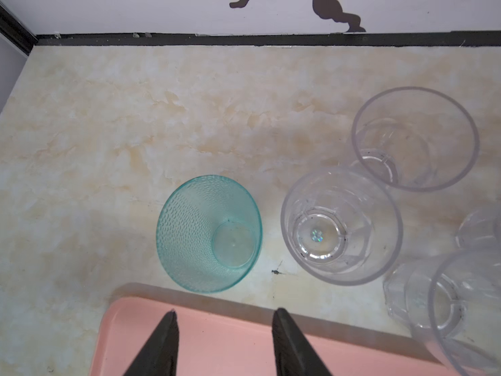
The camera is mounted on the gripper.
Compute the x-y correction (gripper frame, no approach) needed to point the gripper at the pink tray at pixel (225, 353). right 0.1 in, then down 6.4 in
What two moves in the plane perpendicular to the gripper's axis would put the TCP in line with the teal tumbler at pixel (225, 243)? right 0.1 in, then down 3.4 in
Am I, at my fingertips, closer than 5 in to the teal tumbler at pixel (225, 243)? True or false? false
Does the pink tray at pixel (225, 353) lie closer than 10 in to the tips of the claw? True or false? true
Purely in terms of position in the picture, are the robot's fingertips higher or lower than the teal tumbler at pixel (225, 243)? lower
